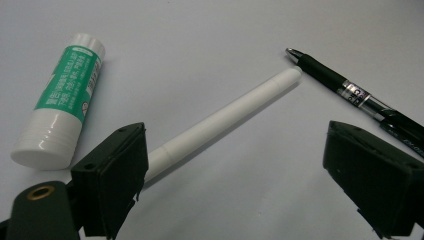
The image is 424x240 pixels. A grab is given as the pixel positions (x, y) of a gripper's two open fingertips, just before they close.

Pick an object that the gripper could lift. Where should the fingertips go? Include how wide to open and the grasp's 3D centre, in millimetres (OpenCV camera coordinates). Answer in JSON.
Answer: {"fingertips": [[18, 120], [128, 86]], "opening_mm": 70, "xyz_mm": [-92, -12, 146]}

